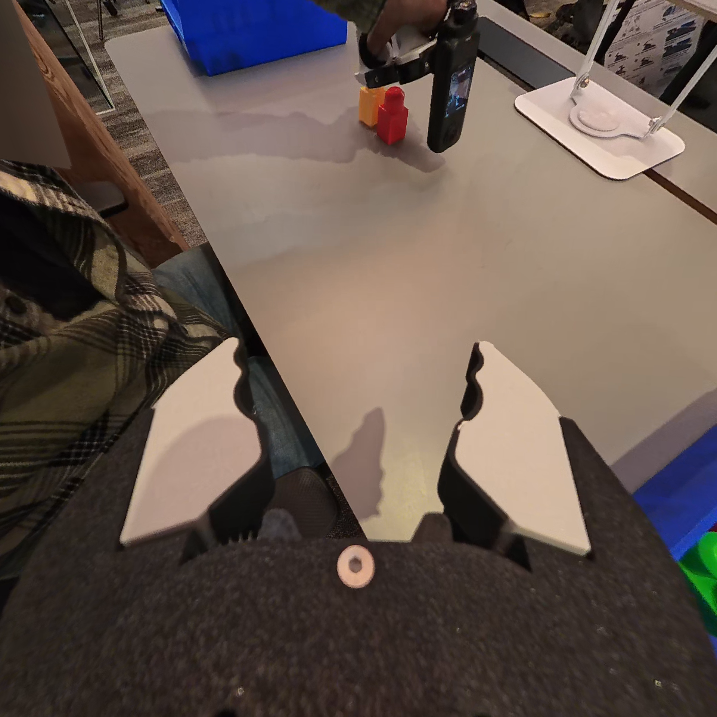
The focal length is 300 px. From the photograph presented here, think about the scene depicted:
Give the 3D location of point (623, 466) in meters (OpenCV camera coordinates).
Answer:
(0.242, 0.099, 0.275)

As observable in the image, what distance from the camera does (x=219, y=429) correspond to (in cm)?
7.9

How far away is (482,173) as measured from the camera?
0.430 metres

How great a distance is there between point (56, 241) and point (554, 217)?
1.770 feet

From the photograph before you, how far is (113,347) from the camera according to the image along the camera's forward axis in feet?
0.834

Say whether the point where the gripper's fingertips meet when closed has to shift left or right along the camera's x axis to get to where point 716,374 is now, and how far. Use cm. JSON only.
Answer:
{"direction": "right", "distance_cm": 37.1}

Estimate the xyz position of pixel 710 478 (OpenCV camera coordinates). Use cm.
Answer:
(24.1, 8.2, 20.6)

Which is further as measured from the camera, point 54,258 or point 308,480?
point 308,480

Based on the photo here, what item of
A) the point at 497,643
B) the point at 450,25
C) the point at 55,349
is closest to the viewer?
the point at 497,643

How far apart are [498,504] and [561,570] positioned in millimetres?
14

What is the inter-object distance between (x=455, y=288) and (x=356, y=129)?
0.318m

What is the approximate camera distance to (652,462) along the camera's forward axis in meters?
0.277

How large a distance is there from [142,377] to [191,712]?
316 millimetres

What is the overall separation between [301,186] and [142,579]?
460 mm

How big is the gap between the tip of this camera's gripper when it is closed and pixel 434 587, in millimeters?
107

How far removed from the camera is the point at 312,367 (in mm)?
312

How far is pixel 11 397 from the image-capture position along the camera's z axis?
19.6 centimetres

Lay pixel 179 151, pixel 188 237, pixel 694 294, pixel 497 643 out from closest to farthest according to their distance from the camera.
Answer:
1. pixel 497 643
2. pixel 694 294
3. pixel 179 151
4. pixel 188 237

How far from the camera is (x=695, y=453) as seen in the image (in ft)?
0.859

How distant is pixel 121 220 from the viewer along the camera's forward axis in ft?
2.707

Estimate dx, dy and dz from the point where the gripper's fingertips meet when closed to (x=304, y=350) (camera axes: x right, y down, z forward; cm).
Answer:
(-5.7, 0.1, 17.5)

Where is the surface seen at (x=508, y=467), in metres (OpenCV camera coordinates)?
(0.035, 0.025, 0.070)

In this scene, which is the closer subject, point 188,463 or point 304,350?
point 188,463

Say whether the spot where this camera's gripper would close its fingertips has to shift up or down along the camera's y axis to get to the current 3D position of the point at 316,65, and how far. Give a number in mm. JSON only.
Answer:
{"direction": "up", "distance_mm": 516}

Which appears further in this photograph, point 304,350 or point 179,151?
point 179,151

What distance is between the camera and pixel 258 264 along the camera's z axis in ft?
1.190

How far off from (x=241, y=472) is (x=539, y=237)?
445mm
